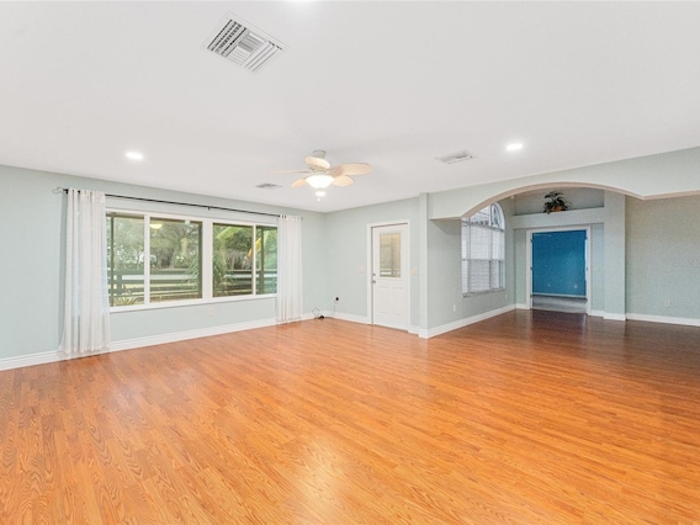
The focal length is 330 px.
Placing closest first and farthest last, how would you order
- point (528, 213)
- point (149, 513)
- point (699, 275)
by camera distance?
1. point (149, 513)
2. point (699, 275)
3. point (528, 213)

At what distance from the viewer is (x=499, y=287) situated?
26.9 feet

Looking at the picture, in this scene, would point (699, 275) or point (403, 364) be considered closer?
point (403, 364)

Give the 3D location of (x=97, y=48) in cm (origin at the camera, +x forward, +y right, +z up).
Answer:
(176, -140, 118)

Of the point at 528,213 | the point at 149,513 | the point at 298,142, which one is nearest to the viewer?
the point at 149,513

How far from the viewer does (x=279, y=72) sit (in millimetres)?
2019

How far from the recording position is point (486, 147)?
135 inches

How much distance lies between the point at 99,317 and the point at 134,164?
2191mm

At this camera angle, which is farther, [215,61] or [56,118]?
[56,118]

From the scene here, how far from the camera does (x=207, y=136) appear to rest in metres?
3.03

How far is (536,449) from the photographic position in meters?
2.33

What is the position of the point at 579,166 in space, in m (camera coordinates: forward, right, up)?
(4.14, 2.83, 1.18)

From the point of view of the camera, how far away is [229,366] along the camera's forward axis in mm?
4084

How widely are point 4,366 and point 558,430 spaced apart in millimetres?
5909

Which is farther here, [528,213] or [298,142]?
[528,213]

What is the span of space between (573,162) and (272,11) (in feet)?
12.7

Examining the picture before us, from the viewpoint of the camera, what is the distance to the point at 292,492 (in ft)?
6.10

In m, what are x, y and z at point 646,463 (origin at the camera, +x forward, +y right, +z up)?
(2.16, 1.89, -1.29)

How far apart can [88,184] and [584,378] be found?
6711 mm

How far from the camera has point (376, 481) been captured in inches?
77.5

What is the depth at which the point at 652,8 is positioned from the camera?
1.57 metres

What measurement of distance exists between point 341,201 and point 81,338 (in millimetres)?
4607

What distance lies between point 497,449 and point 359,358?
235 cm
